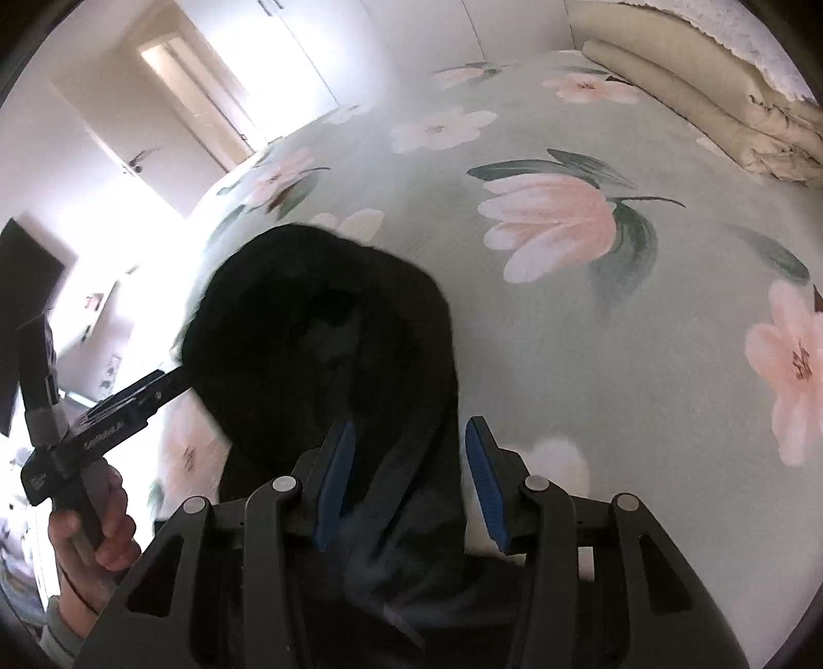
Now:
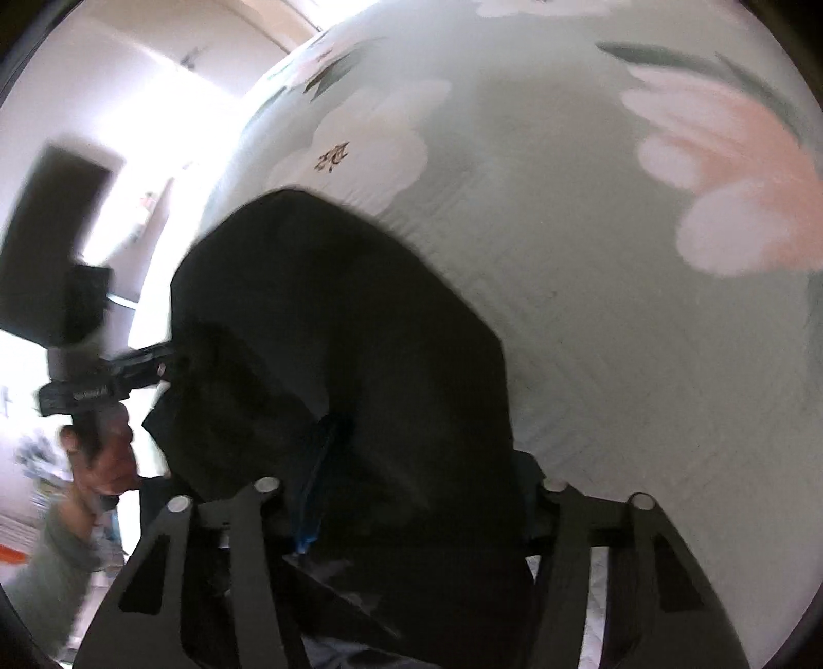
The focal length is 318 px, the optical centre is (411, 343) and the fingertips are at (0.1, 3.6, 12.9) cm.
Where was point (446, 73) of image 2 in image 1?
[374, 203]
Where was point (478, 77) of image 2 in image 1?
[394, 206]
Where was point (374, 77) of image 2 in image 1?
[327, 204]
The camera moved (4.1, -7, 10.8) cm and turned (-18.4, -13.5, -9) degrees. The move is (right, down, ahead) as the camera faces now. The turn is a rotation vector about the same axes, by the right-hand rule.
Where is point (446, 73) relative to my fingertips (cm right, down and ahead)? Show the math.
Same point in image 1: (374, 203)
Lens distortion: too large to triangulate
Depth ≈ 15.6 cm
Right of the camera ≈ 2.4 cm
Down from the camera ≈ -18.2 cm
Offset = (right, down, depth) − fingertips = (2.4, -18.2, 15.6) − (0.1, 3.6, 12.9) = (2.3, -21.8, 2.7) cm
Is that point where the fingertips would close? no
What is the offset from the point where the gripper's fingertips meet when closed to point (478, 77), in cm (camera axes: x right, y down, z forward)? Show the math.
Same point in image 1: (394, 206)
Lens distortion: too large to triangulate
Depth ≈ 14.2 cm
Right of the camera ≈ 4.1 cm
Down from the camera ≈ -16.5 cm
Offset = (right, down, depth) − fingertips = (4.1, -16.5, 14.2) − (0.1, 3.6, 12.9) = (4.0, -20.1, 1.3) cm
Is that point where the fingertips would close? no
